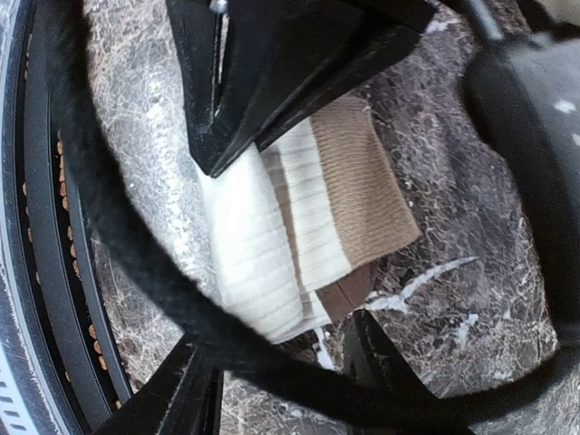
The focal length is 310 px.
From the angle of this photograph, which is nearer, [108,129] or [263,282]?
[263,282]

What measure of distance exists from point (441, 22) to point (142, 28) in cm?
16.2

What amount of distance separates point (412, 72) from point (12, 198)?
22.2 centimetres

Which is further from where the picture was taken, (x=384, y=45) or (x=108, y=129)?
(x=108, y=129)

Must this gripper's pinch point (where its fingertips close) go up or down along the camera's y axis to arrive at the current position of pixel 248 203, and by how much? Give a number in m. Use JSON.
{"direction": "up", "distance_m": 0.035}

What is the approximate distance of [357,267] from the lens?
11.4 centimetres

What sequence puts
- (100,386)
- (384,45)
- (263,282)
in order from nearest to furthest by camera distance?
(384,45)
(263,282)
(100,386)

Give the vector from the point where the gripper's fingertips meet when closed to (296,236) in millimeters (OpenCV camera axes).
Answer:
(5, -23, 33)

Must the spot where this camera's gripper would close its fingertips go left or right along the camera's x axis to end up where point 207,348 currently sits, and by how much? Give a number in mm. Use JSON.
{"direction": "left", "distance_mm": 18}

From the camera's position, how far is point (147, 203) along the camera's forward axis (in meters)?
0.130

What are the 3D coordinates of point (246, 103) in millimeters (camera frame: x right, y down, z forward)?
(-8, -27, 69)

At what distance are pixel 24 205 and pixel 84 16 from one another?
114 mm

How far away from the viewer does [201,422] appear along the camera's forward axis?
2.46 inches

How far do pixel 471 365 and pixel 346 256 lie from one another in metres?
0.102

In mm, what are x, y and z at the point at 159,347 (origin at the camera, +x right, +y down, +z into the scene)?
(-56, 60, 129)

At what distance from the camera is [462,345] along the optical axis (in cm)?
13.1

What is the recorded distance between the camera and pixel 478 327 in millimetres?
131

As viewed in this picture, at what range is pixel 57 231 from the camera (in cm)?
12.9

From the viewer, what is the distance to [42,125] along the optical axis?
0.129 m

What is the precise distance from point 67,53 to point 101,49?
2.4 centimetres

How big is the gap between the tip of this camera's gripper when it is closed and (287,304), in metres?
0.024

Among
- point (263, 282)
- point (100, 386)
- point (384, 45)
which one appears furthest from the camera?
point (100, 386)

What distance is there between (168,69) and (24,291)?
0.460 ft

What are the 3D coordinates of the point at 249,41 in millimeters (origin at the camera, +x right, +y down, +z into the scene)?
(-6, -35, 54)

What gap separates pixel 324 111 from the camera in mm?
125

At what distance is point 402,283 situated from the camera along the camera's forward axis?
0.131 meters

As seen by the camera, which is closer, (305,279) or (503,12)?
(305,279)
